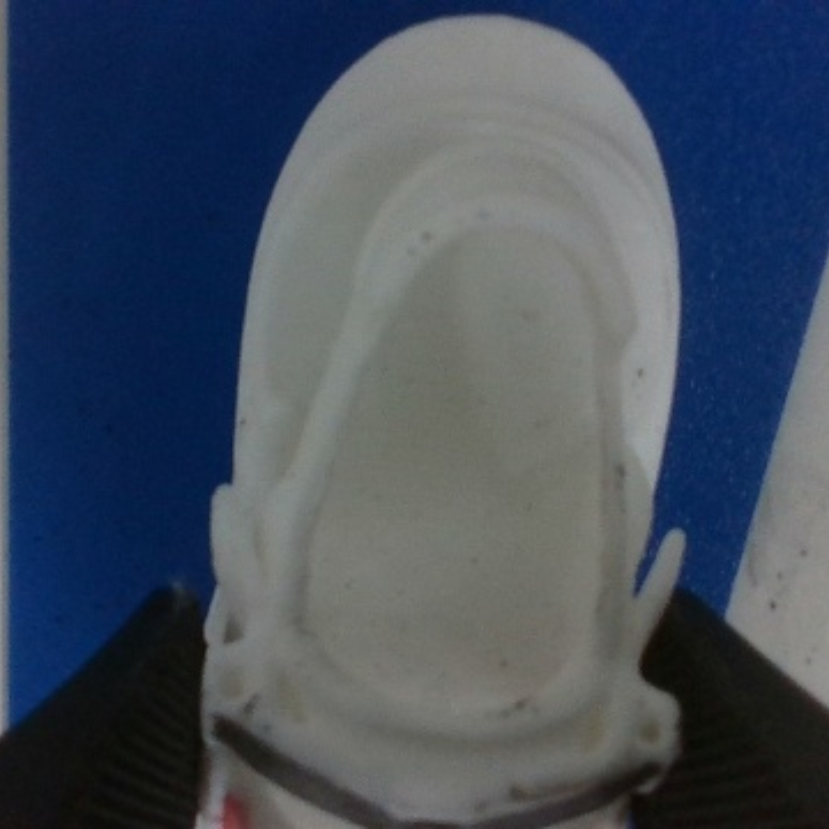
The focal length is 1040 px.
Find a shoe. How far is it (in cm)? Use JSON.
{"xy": [431, 698], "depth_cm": 9.9}
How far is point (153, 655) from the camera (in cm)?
10.2
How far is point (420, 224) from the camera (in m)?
0.112
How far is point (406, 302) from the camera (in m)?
0.111
